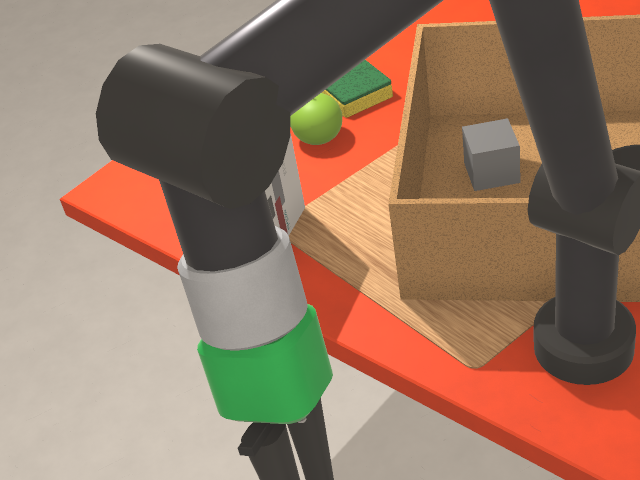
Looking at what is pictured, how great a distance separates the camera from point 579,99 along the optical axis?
674 mm

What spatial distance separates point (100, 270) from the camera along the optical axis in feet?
7.254

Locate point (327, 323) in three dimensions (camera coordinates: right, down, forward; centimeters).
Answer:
(0.7, 7.9, 99.9)

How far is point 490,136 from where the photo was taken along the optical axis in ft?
3.576

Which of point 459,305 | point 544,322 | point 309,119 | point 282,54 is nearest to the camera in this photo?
point 282,54

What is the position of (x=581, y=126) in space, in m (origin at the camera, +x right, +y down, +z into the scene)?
(0.173, -0.075, 0.697)

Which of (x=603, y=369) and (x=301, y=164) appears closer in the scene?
(x=603, y=369)

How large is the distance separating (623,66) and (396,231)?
364 mm

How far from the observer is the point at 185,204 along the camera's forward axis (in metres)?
0.519

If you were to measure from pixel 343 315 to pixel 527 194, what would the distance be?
241mm

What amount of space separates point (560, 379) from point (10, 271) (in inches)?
63.02

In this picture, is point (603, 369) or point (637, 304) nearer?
point (603, 369)

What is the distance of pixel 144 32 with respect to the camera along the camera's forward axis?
2934mm

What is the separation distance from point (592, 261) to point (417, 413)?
40.55 inches

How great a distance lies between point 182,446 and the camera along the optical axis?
183.4 centimetres

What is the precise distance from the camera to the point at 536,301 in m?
0.980

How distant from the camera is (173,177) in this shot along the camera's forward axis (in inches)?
19.86
